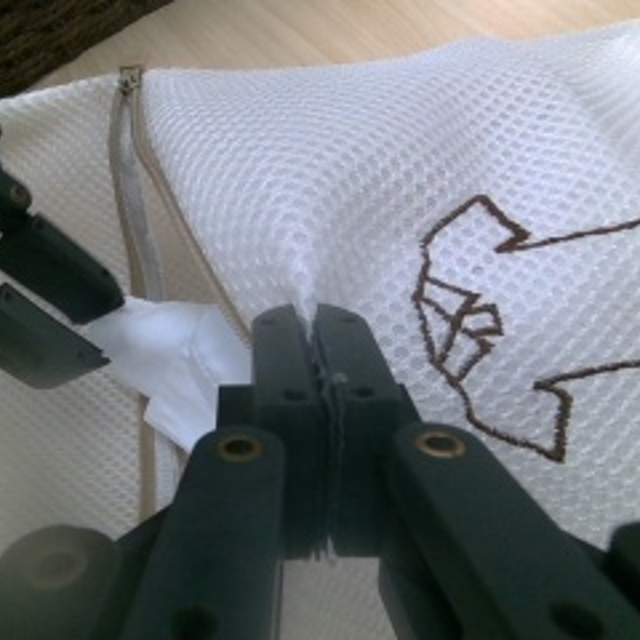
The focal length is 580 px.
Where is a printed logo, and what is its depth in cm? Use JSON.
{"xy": [542, 310], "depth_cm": 16.1}
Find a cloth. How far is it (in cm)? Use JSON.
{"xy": [537, 196], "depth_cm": 17.6}
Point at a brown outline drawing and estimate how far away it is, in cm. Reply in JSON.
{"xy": [513, 246], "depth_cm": 16.9}
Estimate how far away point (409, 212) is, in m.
0.171
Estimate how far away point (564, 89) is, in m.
0.198
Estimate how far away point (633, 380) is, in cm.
15.5
